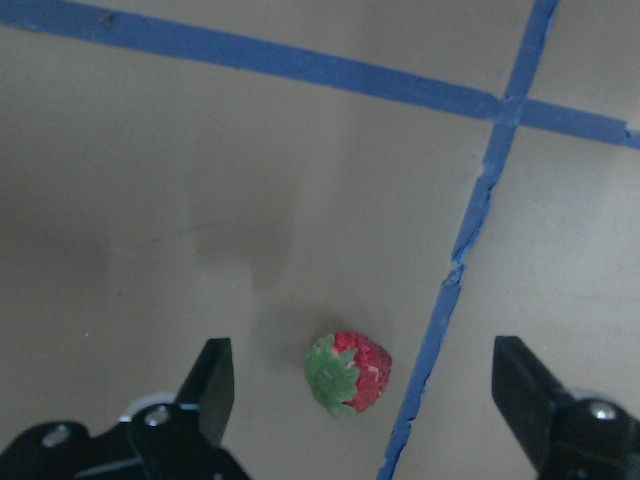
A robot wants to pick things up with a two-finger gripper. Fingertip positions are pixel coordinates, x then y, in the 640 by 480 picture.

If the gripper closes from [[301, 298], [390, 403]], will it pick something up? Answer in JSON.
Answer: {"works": true}

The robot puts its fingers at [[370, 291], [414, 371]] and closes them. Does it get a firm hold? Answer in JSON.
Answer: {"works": false, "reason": "slips"}

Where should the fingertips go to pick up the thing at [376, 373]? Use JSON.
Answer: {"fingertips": [[319, 420], [363, 300]]}

